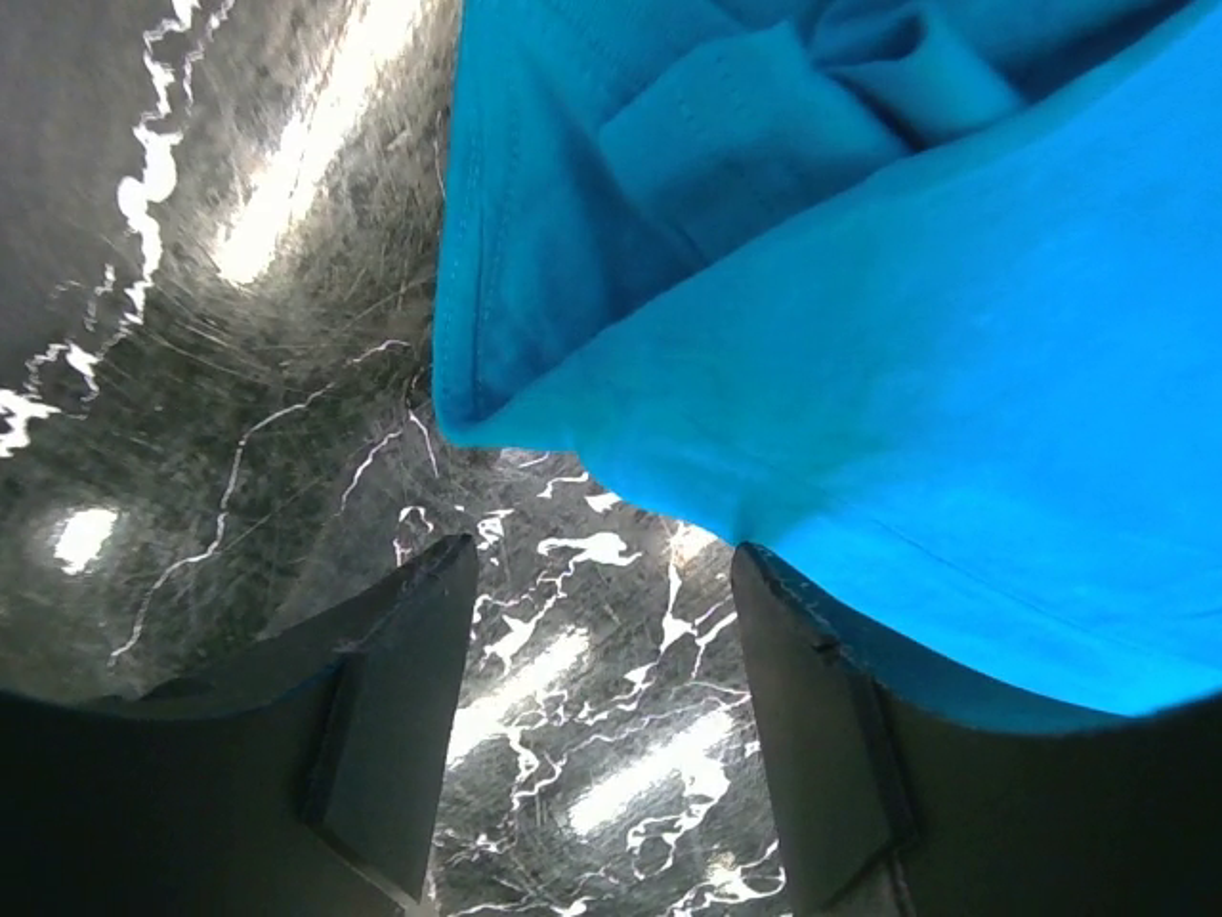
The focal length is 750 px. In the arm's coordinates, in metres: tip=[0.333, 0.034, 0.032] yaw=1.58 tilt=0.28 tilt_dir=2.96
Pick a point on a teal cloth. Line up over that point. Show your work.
Teal cloth: at (846, 276)
Where the gripper would land: (600, 495)
Offset right in the picture ≈ 0.043 m
Offset up in the picture ≈ 0.054 m
Picture right, in the arm's axes = (cos(yaw), sin(yaw)) = (cos(1.58), sin(1.58)) = (-0.009, 1.000)
Picture up, in the arm's axes = (-sin(yaw), cos(yaw)) = (-1.000, -0.009)
Move = offset right × picture right + offset up × picture up = 0.043 × (-0.009, 1.000) + 0.054 × (-1.000, -0.009) = (-0.054, 0.043) m
Target = tip + move = (0.333, 0.034) + (-0.054, 0.043) = (0.279, 0.077) m
Length of the move = √((-0.054)² + 0.043²) = 0.069 m
Lined up already (within 0.02 m)? 0.069 ≥ 0.02, so no
